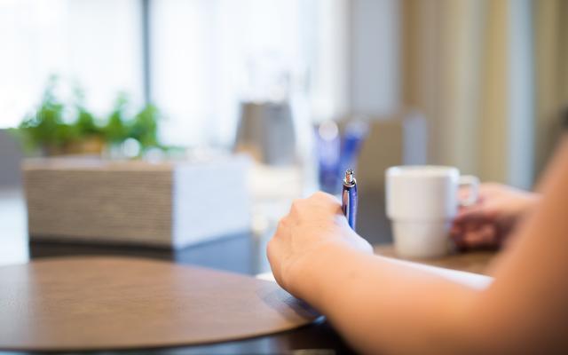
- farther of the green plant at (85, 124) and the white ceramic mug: The green plant
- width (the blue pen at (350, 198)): 11 millimetres
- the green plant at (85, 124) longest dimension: 200 millimetres
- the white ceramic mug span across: 99 millimetres
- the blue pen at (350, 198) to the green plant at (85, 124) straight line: 903 millimetres
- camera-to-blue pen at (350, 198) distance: 871 millimetres
